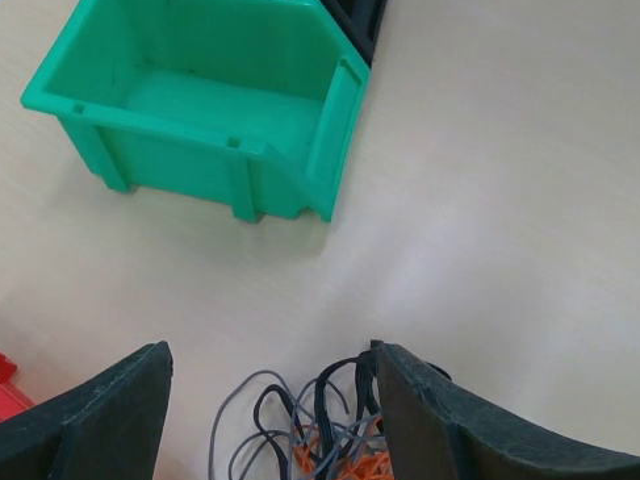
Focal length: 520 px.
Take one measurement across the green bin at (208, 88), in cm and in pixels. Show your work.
Real size ≈ 18.7 cm
Edge pixels: (48, 54), (354, 124)
Apparent size = √((354 - 48)² + (124 - 54)²) = 314 px
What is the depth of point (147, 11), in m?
0.34
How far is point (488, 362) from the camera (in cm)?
30.5
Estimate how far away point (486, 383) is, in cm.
30.0
